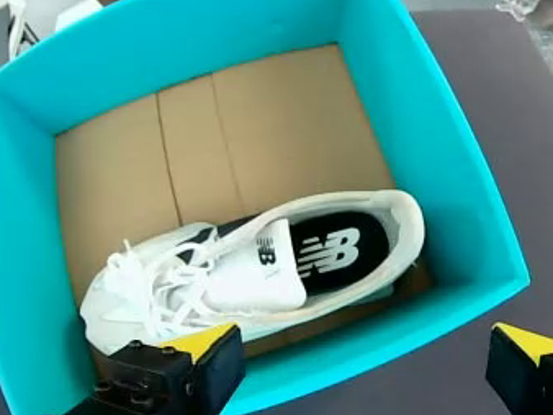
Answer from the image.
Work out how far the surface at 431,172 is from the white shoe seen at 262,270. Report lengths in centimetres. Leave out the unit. 14.9
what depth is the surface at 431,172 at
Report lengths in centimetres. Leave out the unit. 24.6
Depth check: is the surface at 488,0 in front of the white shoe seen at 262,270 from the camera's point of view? No
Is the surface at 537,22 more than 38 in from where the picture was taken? Yes
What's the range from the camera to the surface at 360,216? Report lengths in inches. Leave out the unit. 10.5
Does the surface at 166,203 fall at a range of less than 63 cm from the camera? Yes
